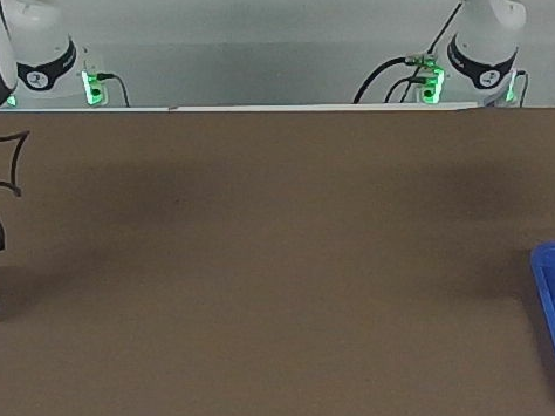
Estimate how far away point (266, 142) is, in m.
1.21
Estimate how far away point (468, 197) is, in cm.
114.0
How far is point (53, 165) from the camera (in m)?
1.17
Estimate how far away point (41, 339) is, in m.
0.98
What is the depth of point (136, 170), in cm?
116.6
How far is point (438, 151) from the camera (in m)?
1.20
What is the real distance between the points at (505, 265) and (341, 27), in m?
1.03
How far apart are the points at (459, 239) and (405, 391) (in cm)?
27.5
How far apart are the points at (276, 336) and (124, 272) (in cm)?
24.4
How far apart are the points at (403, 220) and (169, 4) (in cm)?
99.8
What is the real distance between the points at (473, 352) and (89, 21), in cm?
133.7
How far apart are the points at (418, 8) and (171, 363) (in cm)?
127.8
